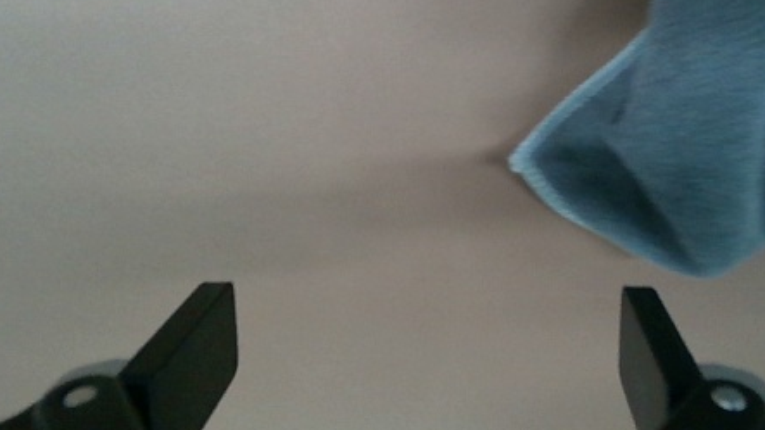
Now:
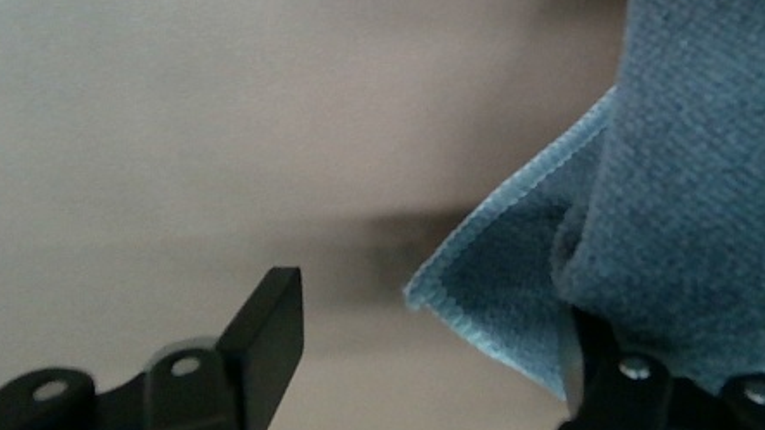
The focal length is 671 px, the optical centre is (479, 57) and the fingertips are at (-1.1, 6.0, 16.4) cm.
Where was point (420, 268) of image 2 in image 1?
[519, 147]
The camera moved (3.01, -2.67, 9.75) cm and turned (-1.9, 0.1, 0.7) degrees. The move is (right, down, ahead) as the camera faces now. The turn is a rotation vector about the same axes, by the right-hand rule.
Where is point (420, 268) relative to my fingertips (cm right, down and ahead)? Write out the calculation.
In image 1: (519, 147)
Lens distortion: small
With the camera's turn undone = (519, 147) rotated by (1.9, -0.1, -0.7) degrees = (519, 124)
Parallax in y = 124 − 268 = -144 px
Pixels from centre = 124 − 57 = 67 px
Depth = (focal length × move down − pixels from centre × move ahead) / parallax = (671 × (-2.67) − 67 × 9.75) / (-144) = (-1791.57 − 653.25) / (-144) = -2444.82 / (-144) = 17.0 cm
Right of the camera = (x − centre x) × depth / focal length = (420 − 479) × 17.0 / 671 = -1.5 cm
Down from the camera = (y − centre y) × depth / focal length = (268 − 57) × 17.0 / 671 = 5.3 cm
Offset = (right, down, depth) − fingertips = (-1.5, 5.3, 17.0) − (-1.1, 6.0, 16.4) = (-0.4, -0.7, 0.6) cm
Would the fingertips close on that exact spot? maybe
